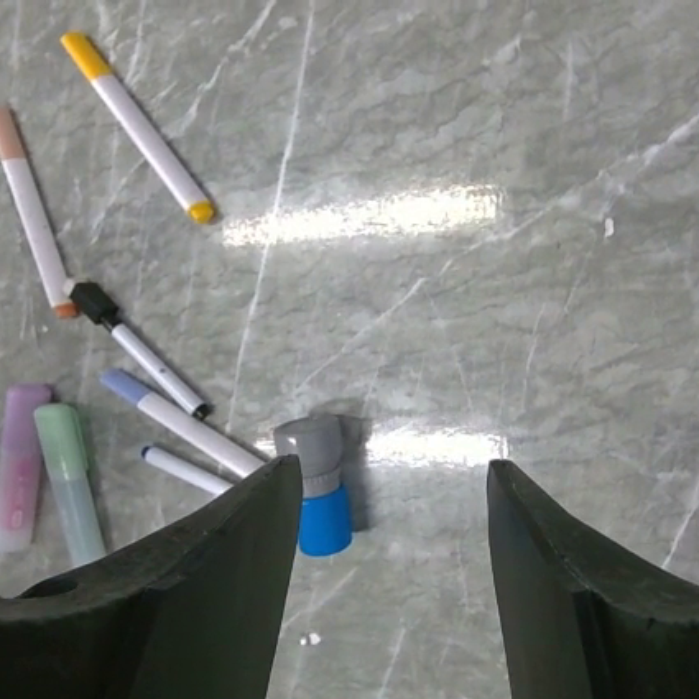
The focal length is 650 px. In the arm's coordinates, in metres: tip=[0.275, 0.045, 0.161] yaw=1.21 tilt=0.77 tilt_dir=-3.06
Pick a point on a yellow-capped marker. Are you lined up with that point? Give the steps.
Yellow-capped marker: pixel (137, 129)
Spot straight below the gripper: (536, 371)
Gap right in the picture ~ -0.204 m
Gap up in the picture ~ 0.115 m
Picture right, in the arm's axes = (cos(yaw), sin(yaw)) = (cos(1.21), sin(1.21)) = (0.353, 0.936)
Picture up, in the arm's axes = (-sin(yaw), cos(yaw)) = (-0.936, 0.353)
Move = gap right * picture right + gap up * picture up = -0.204 * (0.353, 0.936) + 0.115 * (-0.936, 0.353) = (-0.180, -0.150) m
Goal = tip + move = (0.275, 0.045) + (-0.180, -0.150) = (0.095, -0.105) m
Length of the move = sqrt((-0.180)**2 + (-0.150)**2) = 0.234 m
Lined up (within 0.02 m)? 0.234 >= 0.02, so no
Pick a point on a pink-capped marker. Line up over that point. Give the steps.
Pink-capped marker: pixel (32, 206)
Spot straight below the gripper: (536, 371)
Gap right in the picture ~ -0.288 m
Gap up in the picture ~ 0.080 m
Picture right, in the arm's axes = (cos(yaw), sin(yaw)) = (cos(1.21), sin(1.21)) = (0.353, 0.936)
Picture up, in the arm's axes = (-sin(yaw), cos(yaw)) = (-0.936, 0.353)
Move = gap right * picture right + gap up * picture up = -0.288 * (0.353, 0.936) + 0.080 * (-0.936, 0.353) = (-0.177, -0.241) m
Goal = tip + move = (0.275, 0.045) + (-0.177, -0.241) = (0.098, -0.196) m
Length of the move = sqrt((-0.177)**2 + (-0.241)**2) = 0.299 m
Already lined up (within 0.02 m)? 0.299 >= 0.02, so no
